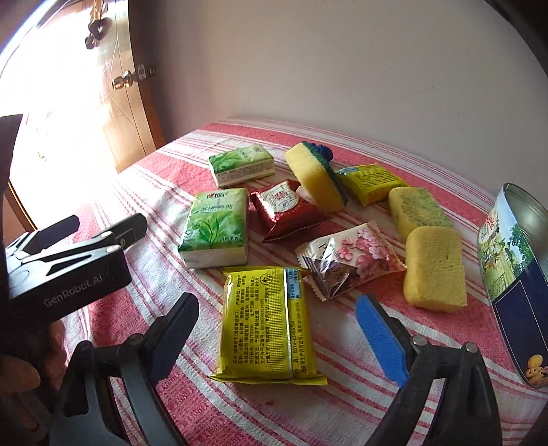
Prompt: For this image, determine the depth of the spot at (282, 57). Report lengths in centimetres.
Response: 31.2

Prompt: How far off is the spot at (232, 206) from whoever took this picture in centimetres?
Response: 17.0

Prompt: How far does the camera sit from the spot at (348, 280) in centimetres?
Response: 13.1

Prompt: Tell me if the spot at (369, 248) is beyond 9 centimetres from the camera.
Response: yes

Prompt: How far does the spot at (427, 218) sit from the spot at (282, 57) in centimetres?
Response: 39.2

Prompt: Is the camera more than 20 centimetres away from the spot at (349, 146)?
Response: yes

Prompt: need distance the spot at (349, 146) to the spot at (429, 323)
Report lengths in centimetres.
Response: 29.4

